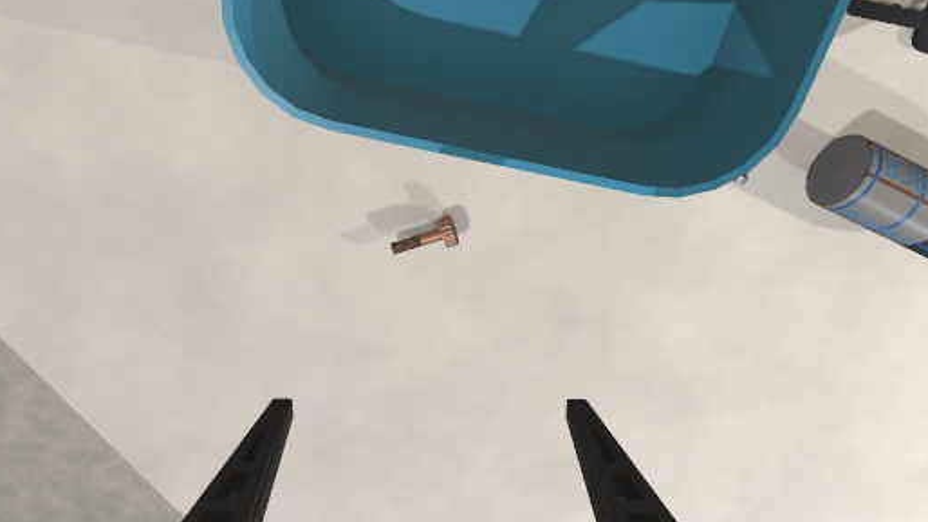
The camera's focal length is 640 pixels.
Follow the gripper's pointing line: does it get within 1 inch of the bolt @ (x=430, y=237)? Yes
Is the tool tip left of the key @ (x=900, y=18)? Yes
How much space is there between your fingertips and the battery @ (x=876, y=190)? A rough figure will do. 8 inches
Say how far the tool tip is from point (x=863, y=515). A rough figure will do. 14 inches
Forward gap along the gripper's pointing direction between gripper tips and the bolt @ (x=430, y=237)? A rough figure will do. 5 inches
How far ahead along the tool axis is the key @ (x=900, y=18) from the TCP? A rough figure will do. 5 inches
